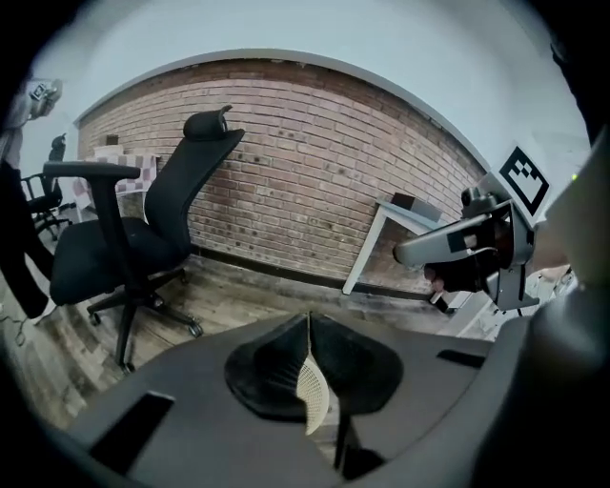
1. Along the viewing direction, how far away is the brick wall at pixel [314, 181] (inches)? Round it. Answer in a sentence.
The brick wall at pixel [314, 181] has a depth from the camera of 32in.
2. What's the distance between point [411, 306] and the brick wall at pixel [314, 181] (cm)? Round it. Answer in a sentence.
distance from point [411, 306] to the brick wall at pixel [314, 181] is roughly 140cm
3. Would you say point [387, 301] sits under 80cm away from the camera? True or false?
false
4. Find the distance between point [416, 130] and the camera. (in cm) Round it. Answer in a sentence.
Point [416, 130] has a depth from the camera of 66cm.
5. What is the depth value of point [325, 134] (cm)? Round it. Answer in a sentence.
The camera sees point [325, 134] at a depth of 71cm.
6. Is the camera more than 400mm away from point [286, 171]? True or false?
true
